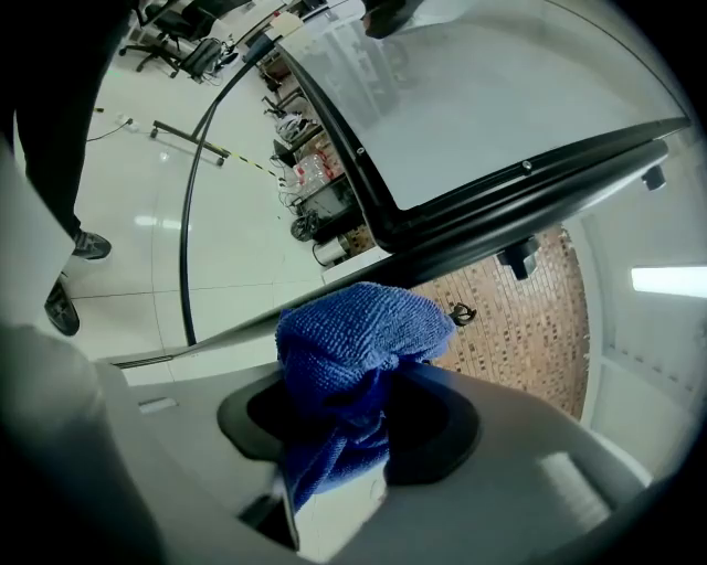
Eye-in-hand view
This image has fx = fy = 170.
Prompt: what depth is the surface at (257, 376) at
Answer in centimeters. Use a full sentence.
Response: Relative to the camera, the surface at (257, 376) sits at a depth of 6.9 centimeters.

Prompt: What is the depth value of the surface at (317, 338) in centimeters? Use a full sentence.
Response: Relative to the camera, the surface at (317, 338) sits at a depth of 7.1 centimeters.

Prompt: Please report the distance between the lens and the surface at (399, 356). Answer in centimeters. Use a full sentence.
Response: The distance from the camera to the surface at (399, 356) is 8.1 centimeters.

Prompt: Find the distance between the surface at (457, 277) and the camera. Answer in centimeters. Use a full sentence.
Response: The distance from the camera to the surface at (457, 277) is 130.6 centimeters.

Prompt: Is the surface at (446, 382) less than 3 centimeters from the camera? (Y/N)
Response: N

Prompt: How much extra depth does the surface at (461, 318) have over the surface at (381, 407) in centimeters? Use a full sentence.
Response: The depth gap between the surface at (381, 407) and the farther surface at (461, 318) is 101.8 centimeters.

